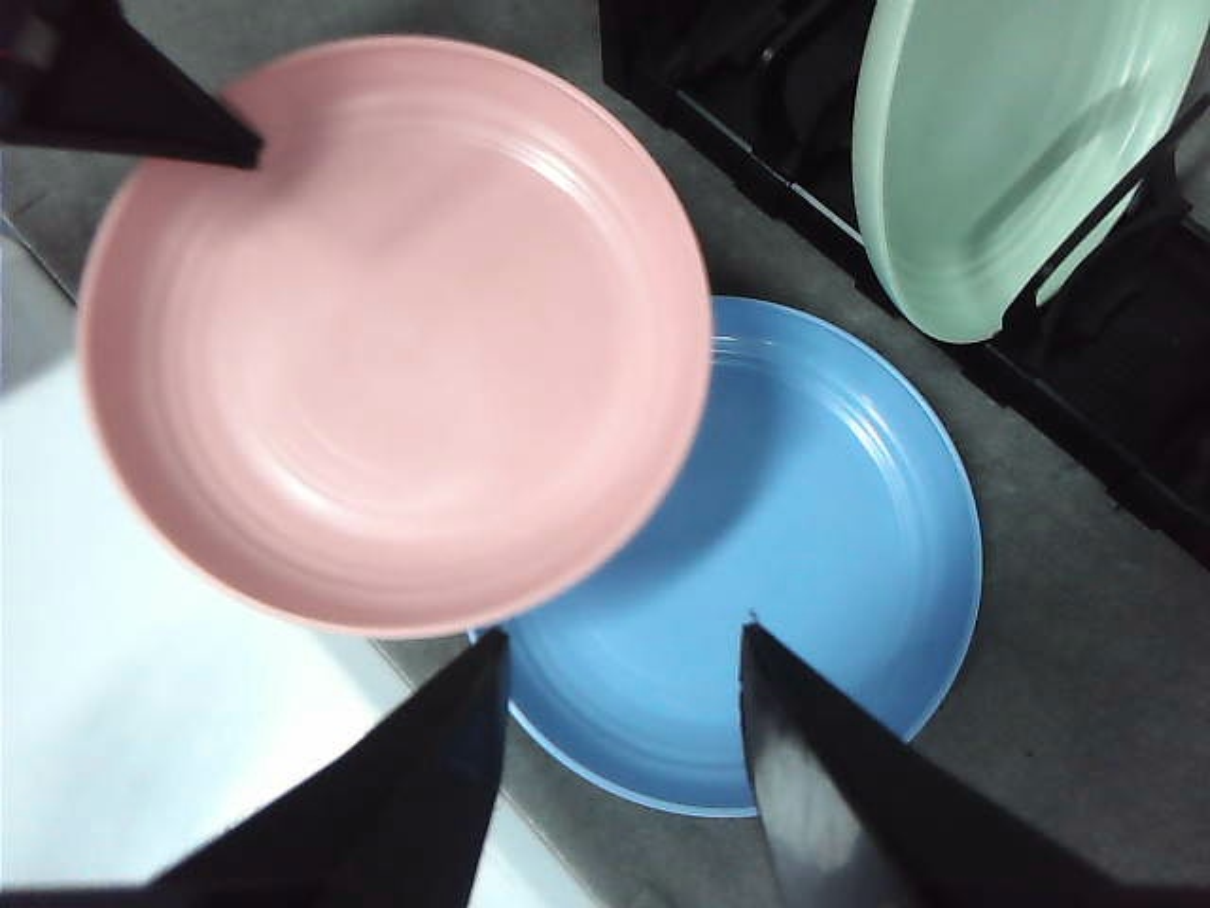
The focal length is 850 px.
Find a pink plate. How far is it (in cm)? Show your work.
Pixel: (386, 331)
Edge pixels: (171, 542), (628, 135)
Size in the image = sqrt((628 - 171)^2 + (542 - 135)^2) = 612 px
Actual size: about 18.5 cm
Distance from the camera = focal length * actual size / size in the image = 850 * 18.5 / 612 = 25.7 cm
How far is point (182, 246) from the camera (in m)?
0.266
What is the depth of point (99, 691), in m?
0.334
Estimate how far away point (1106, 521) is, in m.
0.346
